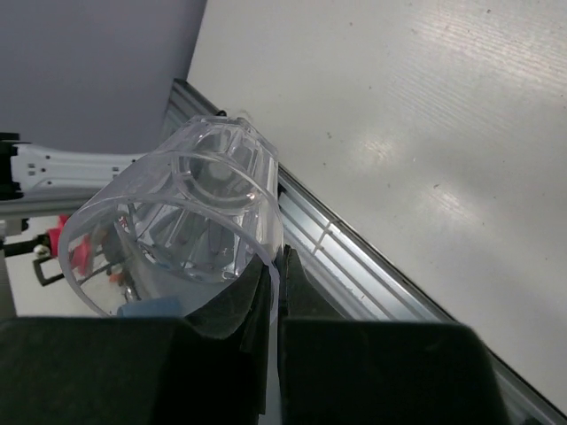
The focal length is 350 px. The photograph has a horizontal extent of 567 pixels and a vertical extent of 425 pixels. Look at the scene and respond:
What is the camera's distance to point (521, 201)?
339mm

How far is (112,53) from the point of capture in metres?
0.644

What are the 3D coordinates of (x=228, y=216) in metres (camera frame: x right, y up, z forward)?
(-0.020, -0.002, 0.112)

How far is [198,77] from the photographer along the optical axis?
699 mm

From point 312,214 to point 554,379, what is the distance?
1.085ft

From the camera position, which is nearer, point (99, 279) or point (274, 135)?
point (99, 279)

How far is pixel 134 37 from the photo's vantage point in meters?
0.651

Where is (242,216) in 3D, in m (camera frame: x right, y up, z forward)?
(-0.016, -0.002, 0.117)

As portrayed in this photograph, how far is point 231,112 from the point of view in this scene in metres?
0.636

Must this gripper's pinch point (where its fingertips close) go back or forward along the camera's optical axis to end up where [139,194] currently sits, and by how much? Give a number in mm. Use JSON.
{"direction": "back", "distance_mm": 42}

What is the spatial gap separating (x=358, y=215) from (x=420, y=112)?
5.92 inches

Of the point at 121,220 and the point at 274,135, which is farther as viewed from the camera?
the point at 274,135

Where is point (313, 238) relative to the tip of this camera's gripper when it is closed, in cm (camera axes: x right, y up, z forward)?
(3.9, -2.3, 37.4)

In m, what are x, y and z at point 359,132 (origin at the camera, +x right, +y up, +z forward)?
(0.090, 0.103, 0.457)

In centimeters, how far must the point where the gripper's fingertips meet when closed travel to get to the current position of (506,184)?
30.0

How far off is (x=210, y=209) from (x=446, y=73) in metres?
0.363

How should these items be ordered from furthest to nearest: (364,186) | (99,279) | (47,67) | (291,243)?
(47,67), (291,243), (364,186), (99,279)

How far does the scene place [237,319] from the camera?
7.2cm

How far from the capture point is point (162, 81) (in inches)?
29.03

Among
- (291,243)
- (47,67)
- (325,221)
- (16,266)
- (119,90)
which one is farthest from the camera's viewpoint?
(16,266)

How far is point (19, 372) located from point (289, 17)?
58.1 centimetres

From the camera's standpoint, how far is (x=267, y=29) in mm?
556

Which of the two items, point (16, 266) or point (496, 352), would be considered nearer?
point (496, 352)

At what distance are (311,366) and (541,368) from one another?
417 millimetres

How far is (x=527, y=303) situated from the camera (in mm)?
342

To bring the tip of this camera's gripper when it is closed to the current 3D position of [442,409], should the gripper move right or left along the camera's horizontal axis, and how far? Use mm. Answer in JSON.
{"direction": "right", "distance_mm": 18}

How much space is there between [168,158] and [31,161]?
1.481 feet
